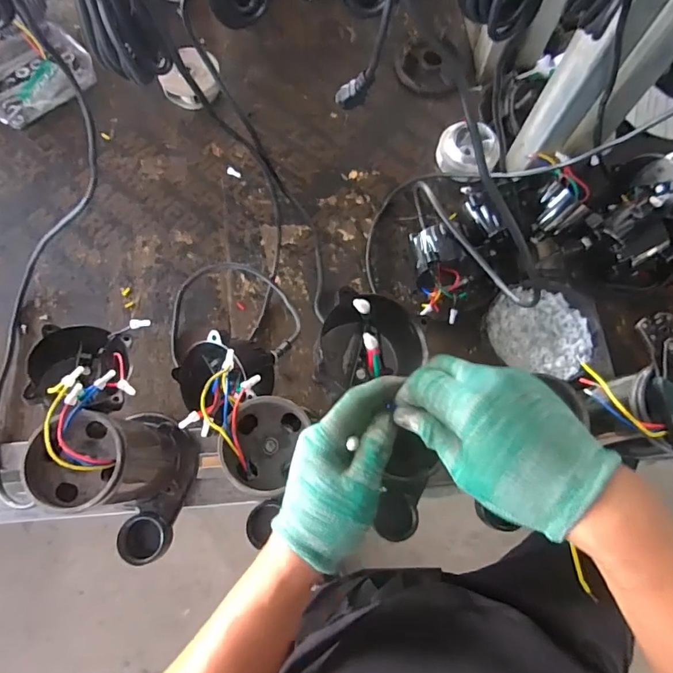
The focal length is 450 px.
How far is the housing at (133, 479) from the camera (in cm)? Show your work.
Endpoints: (22, 470), (198, 470)
Actual size ≈ 18.6 cm
Size in pixels = 198 - 22 = 176 px
Distance from the camera = focal length × actual size / size in pixels = 450 × 18.6 / 176 = 47.6 cm
